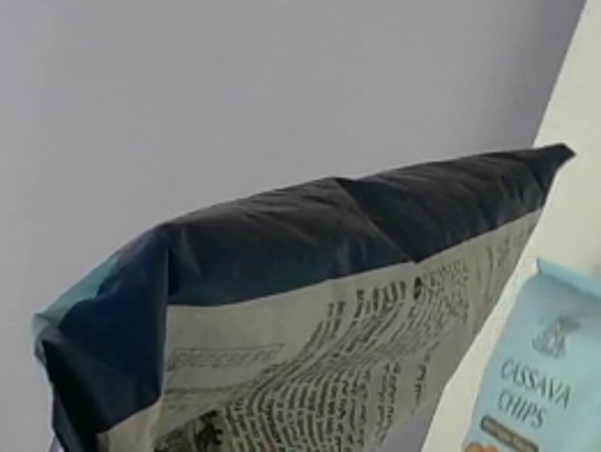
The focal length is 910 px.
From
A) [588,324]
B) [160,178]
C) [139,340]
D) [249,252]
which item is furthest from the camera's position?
[160,178]

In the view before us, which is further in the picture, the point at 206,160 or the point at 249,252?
the point at 206,160

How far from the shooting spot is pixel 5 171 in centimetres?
70.7

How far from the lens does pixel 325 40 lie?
0.784 metres

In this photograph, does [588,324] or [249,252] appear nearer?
[249,252]

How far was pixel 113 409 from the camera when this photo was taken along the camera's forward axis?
3.82 inches

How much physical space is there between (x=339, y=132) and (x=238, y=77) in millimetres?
97

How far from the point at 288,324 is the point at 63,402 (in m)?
0.042

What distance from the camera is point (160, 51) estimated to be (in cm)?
74.3

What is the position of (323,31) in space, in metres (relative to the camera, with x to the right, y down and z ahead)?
(0.015, -0.158, 0.784)

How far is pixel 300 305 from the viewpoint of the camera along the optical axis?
0.130m

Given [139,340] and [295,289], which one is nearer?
[139,340]

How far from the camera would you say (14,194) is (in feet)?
2.328

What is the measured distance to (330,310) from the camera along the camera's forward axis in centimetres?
13.4

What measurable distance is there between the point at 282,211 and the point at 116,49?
24.88 inches

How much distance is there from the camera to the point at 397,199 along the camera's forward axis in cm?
14.8

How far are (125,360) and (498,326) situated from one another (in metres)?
0.655

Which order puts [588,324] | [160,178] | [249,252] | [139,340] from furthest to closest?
1. [160,178]
2. [588,324]
3. [249,252]
4. [139,340]

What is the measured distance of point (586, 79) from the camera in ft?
2.490

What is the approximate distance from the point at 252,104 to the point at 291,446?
0.631m

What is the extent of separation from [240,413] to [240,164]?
63.1 centimetres

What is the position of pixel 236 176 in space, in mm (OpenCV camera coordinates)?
(-55, -40, 763)

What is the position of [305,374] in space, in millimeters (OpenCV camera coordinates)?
(1, 23, 140)
